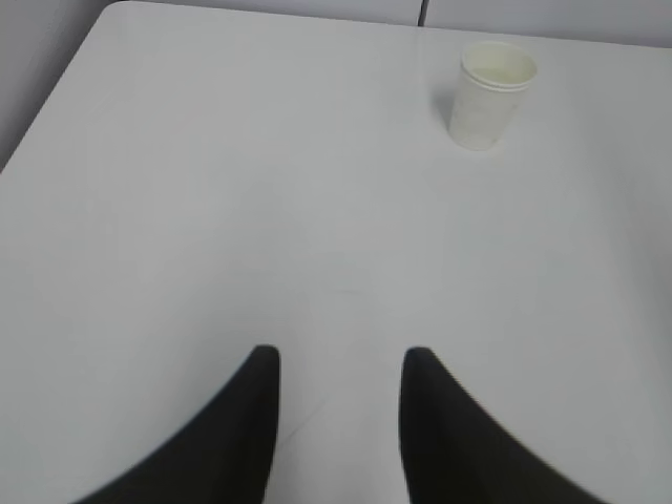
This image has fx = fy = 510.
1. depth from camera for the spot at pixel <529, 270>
Maybe 17.1 inches.
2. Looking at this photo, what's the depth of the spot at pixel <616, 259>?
17.6 inches, roughly.
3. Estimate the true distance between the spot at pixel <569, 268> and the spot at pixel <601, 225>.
Just about 2.6 inches.
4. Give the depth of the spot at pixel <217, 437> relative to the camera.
That's 3.3 inches.
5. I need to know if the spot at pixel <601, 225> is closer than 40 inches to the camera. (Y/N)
Y
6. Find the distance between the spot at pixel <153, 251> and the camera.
Somewhere near 16.5 inches.
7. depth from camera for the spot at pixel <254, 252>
I'd estimate 16.8 inches.
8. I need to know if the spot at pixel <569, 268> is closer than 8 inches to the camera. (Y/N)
N
